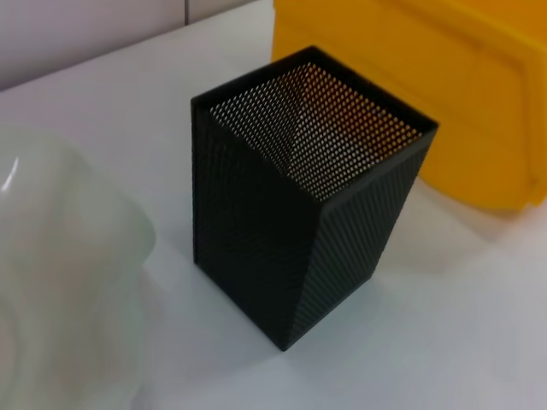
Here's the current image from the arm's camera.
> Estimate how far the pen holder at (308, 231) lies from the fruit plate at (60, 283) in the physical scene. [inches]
5.4 inches.
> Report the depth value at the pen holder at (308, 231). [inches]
7.4 inches.
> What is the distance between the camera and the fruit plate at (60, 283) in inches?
10.1 inches.
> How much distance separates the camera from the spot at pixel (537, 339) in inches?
10.9 inches.
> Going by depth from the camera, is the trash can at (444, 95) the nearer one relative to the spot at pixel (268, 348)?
No.
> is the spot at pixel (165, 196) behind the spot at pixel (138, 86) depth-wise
No.
